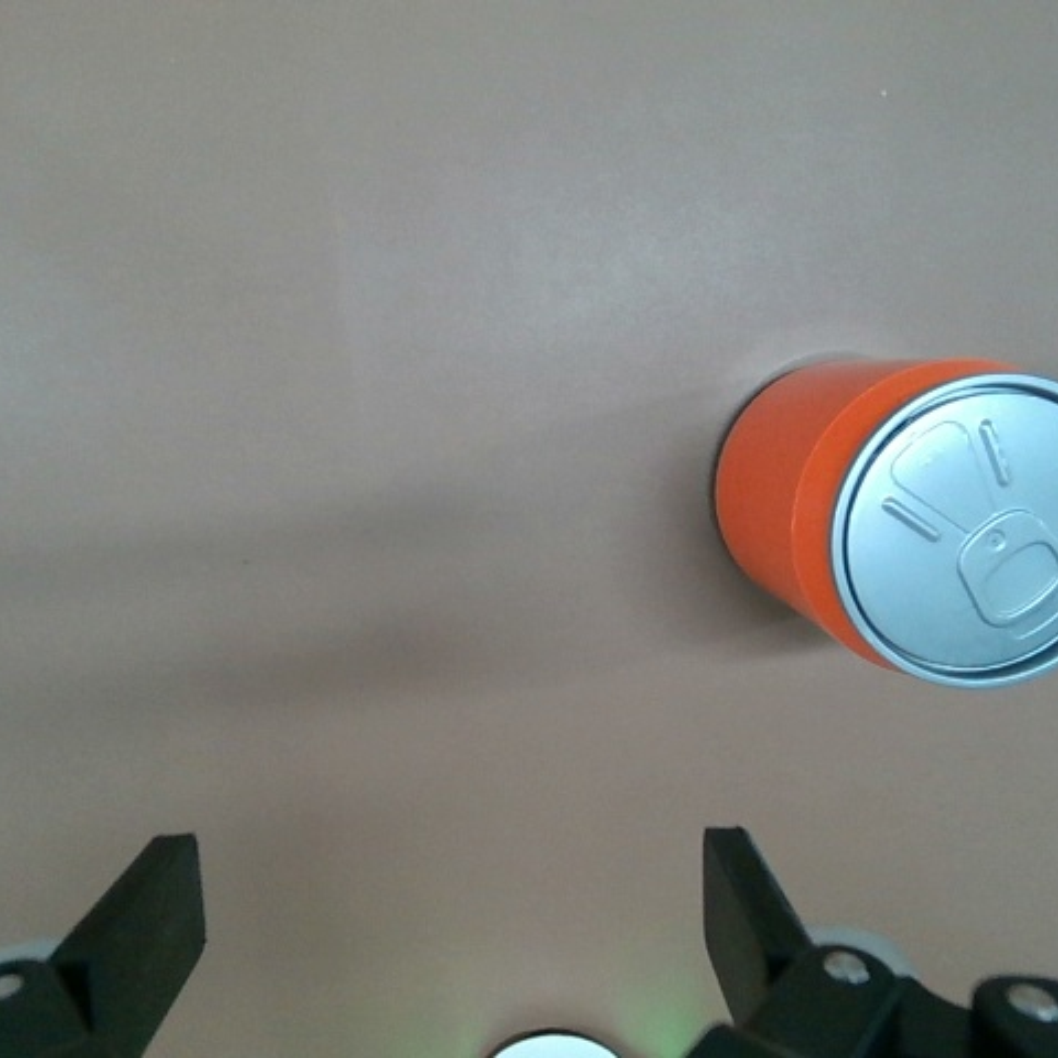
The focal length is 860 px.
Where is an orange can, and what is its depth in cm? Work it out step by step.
Position in the image: (942, 512)
Edge pixels: (931, 360), (931, 679)
Span in the image = 679 - 360 = 319 px
True span ~ 17.0 cm
Distance = focal length * true span / span in the image = 860 * 17.0 / 319 = 45.8 cm
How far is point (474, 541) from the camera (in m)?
0.639
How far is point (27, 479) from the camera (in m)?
0.626
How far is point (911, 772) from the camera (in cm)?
68.0
